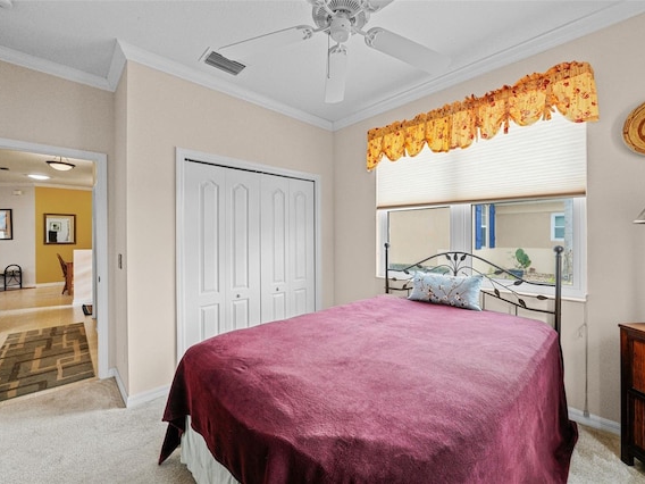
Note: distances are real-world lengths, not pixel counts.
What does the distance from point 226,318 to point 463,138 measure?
280 centimetres

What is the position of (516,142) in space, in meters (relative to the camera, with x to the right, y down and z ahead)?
(1.57, -0.80, 2.48)

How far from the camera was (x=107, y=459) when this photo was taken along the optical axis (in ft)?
6.48

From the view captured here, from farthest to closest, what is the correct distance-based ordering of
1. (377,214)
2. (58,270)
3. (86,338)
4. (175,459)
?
1. (58,270)
2. (86,338)
3. (377,214)
4. (175,459)

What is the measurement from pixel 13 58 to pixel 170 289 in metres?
2.19

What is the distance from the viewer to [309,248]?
395 cm

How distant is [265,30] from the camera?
2.32m

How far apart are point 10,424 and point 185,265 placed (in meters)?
1.56

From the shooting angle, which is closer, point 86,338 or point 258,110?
point 258,110

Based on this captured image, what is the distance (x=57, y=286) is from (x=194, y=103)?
8.04m

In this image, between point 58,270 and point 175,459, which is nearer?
point 175,459

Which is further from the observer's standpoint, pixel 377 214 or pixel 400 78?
pixel 377 214

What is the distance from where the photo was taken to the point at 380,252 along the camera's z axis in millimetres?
3635

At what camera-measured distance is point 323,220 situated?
405 cm

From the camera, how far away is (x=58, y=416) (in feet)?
8.05

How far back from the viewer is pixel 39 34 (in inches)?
95.1

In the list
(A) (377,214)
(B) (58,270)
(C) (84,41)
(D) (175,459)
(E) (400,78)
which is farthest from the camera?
(B) (58,270)

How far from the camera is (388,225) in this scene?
3617mm

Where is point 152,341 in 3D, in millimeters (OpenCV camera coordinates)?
(-1419, 836, 2733)

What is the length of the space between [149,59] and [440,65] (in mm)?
2315

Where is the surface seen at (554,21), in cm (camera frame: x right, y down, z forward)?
(161, -153, 212)

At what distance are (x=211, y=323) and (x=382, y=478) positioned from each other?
260 cm

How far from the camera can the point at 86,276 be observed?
20.6ft
